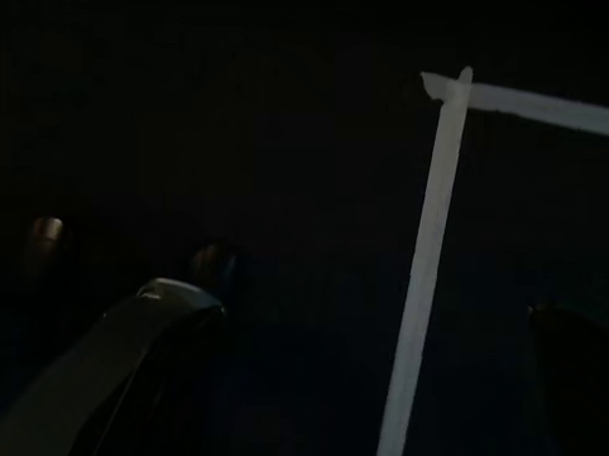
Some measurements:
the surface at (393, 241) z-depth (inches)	26.6
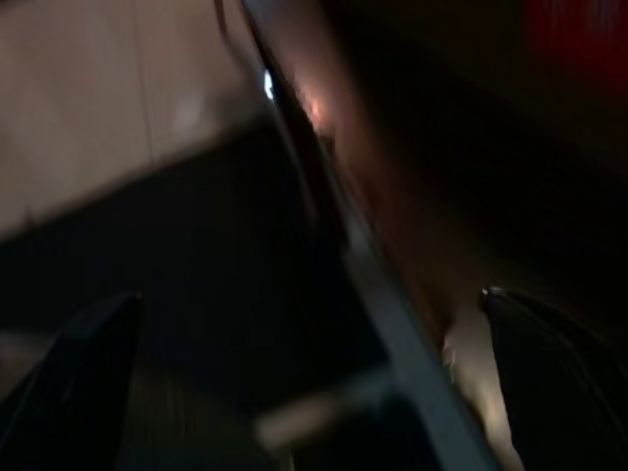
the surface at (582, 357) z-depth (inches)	3.3
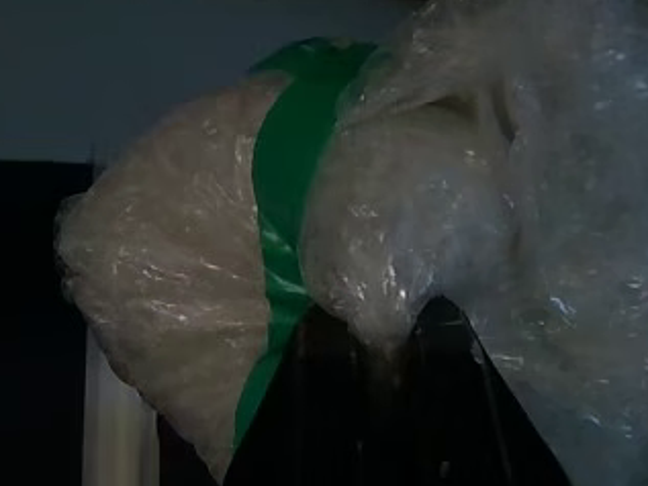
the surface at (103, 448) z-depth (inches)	26.5
